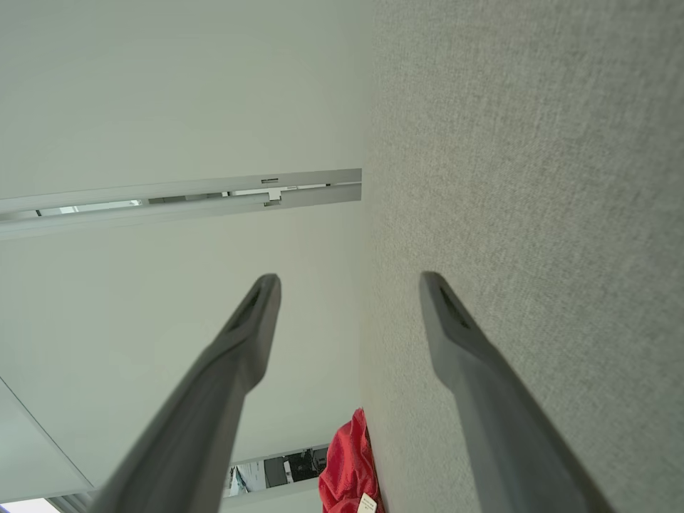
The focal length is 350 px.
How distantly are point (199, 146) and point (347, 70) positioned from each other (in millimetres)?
327

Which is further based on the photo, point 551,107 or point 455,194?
point 455,194

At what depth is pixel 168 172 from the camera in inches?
28.00

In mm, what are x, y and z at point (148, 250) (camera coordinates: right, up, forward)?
(-443, 13, 793)

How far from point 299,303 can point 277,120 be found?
1.571ft

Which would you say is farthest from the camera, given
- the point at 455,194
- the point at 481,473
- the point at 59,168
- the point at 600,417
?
the point at 59,168

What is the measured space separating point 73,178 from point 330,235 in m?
0.551

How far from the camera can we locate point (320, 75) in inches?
26.28

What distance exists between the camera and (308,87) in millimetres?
675

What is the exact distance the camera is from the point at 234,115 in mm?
676

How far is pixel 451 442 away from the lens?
250mm

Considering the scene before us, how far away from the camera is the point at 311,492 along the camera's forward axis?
1036 millimetres

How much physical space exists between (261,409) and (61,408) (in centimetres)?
58.7

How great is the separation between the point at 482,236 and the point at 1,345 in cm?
117.9

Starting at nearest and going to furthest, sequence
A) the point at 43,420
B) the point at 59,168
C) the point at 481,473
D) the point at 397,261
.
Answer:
the point at 481,473 < the point at 397,261 < the point at 59,168 < the point at 43,420

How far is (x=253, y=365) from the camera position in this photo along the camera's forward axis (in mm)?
84

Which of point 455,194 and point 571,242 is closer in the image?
point 571,242

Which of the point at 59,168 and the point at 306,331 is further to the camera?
the point at 306,331

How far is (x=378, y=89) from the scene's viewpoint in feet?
1.027

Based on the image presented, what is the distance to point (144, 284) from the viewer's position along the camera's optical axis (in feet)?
2.744

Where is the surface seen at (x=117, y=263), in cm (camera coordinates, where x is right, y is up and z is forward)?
(-51.9, -1.8, 79.5)

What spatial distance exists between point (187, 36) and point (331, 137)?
0.312 metres

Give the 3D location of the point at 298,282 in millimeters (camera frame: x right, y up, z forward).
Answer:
(-115, -69, 918)
